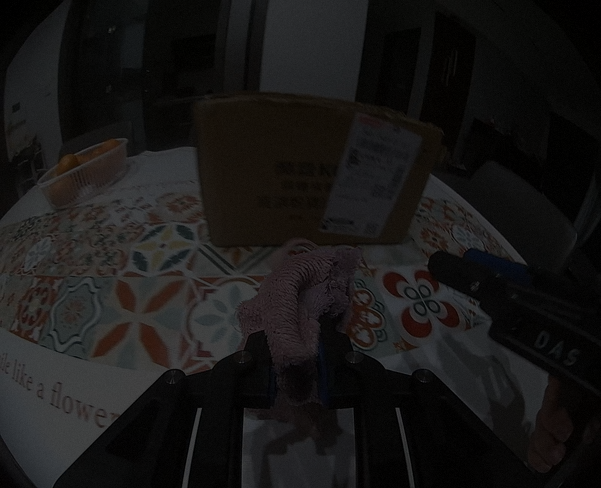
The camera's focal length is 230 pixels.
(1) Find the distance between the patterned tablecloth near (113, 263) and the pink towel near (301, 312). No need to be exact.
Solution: 24 cm
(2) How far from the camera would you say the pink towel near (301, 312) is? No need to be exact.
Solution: 9 cm
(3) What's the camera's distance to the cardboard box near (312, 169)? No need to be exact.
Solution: 19 cm
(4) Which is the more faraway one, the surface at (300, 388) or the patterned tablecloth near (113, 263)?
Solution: the patterned tablecloth near (113, 263)
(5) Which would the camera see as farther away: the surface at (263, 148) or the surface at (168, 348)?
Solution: the surface at (263, 148)
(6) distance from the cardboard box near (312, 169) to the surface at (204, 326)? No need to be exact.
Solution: 16 cm
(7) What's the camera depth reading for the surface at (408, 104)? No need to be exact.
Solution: 208 cm
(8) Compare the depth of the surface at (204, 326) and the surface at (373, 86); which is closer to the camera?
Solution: the surface at (204, 326)
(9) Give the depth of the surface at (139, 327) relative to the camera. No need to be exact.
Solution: 16 cm
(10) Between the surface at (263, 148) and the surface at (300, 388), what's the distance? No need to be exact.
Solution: 17 cm
